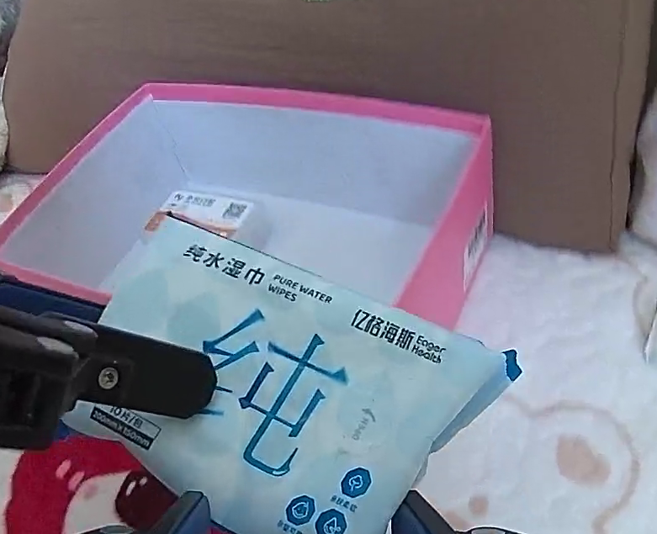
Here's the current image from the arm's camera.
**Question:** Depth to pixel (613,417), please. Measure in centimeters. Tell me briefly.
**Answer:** Along the camera's viewing axis, pixel (613,417) is 34.6 centimeters out.

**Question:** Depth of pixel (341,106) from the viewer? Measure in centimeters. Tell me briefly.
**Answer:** The camera is separated from pixel (341,106) by 42.2 centimeters.

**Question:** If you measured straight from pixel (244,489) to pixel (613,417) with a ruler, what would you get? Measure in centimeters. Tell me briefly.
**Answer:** As the crow flies, pixel (244,489) to pixel (613,417) is 28.8 centimeters.

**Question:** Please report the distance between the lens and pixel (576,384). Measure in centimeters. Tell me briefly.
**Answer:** The camera is separated from pixel (576,384) by 36.5 centimeters.

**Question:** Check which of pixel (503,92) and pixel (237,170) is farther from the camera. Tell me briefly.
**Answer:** Of pixel (503,92) and pixel (237,170), the more distant from the viewpoint is pixel (237,170).

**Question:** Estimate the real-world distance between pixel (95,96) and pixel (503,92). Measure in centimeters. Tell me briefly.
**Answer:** The real-world distance between pixel (95,96) and pixel (503,92) is approximately 36.4 centimeters.

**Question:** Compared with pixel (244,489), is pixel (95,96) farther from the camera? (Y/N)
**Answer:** Y

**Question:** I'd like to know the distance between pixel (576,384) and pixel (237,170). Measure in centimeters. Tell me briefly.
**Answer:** The distance of pixel (576,384) from pixel (237,170) is about 31.8 centimeters.

